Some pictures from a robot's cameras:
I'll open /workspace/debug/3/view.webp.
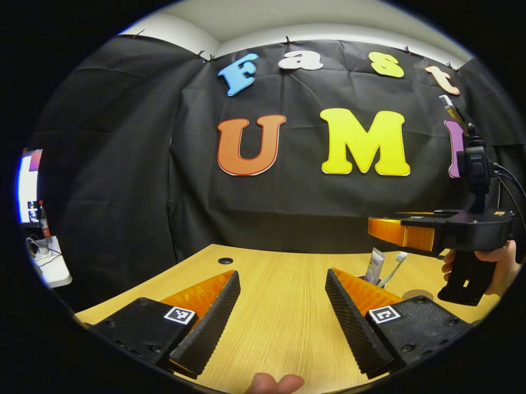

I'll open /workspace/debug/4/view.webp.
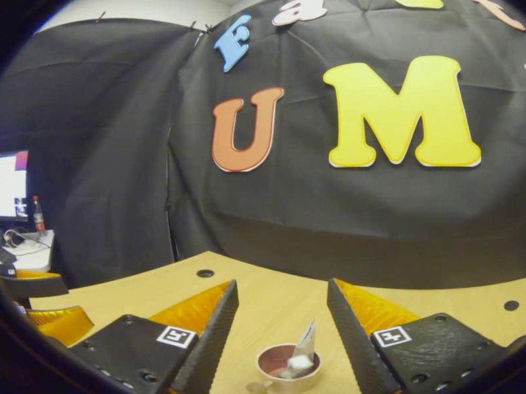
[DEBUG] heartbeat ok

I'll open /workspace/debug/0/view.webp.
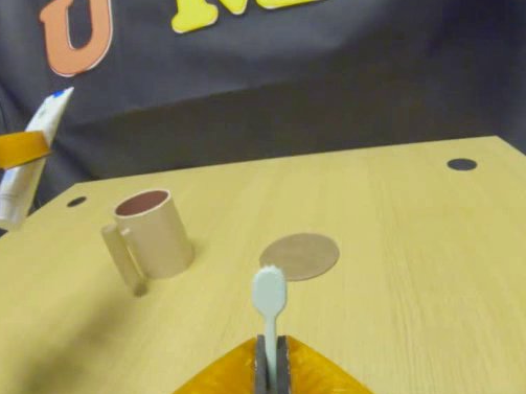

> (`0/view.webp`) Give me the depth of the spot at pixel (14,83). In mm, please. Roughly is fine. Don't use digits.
eight hundred fifty-six millimetres
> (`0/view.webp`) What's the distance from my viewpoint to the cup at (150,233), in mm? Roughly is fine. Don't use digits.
three hundred seventy-five millimetres
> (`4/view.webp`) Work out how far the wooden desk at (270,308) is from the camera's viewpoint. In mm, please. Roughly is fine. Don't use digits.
four hundred thirty-nine millimetres
